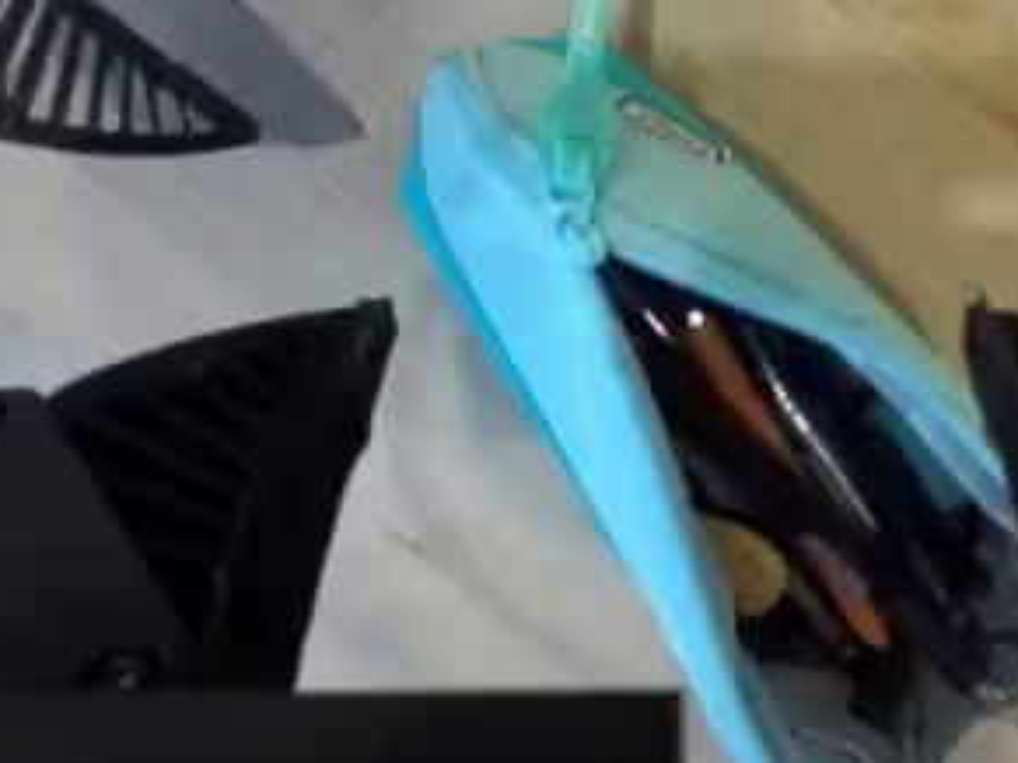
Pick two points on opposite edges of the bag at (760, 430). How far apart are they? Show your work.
Physical size ≈ 22.2 cm
Edge pixels: (525, 39), (950, 744)
Size in the image = √((950 - 525)² + (744 - 39)²) = 823 px
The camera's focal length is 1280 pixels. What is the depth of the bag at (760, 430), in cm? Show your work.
Depth = focal length × physical size / size in the image = 1280 × 22.2 / 823 = 34.5 cm
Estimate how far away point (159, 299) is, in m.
0.384
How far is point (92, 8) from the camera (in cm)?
28.0
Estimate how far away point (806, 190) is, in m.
0.382
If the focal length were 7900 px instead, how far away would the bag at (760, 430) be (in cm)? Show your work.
Depth = focal length × physical size / size in the image = 7900 × 22.2 / 823 = 213.1 cm
